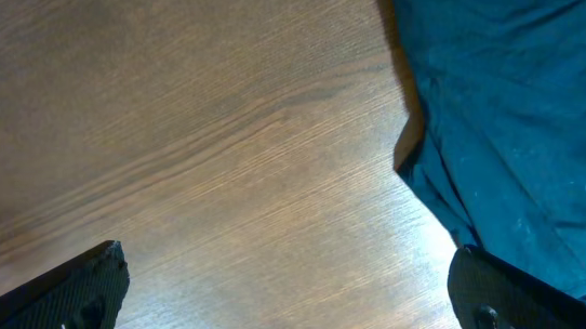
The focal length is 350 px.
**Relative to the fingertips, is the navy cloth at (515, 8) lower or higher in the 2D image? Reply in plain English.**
In the 2D image, the navy cloth at (515, 8) appears higher than the fingertips.

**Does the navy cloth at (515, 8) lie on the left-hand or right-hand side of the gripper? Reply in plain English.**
To center on the navy cloth at (515, 8), the arm must translate right.

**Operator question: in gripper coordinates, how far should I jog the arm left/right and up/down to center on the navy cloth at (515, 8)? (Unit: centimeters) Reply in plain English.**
To center the navy cloth at (515, 8) on the tool axis, the gripper moves 17.1 centimeters right and 4.8 centimeters up.

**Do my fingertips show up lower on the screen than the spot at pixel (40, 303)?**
No.

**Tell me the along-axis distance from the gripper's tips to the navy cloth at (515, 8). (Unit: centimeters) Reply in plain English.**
In the gripper's forward direction, the gap from the tips to the navy cloth at (515, 8) measures 20.9 centimeters.

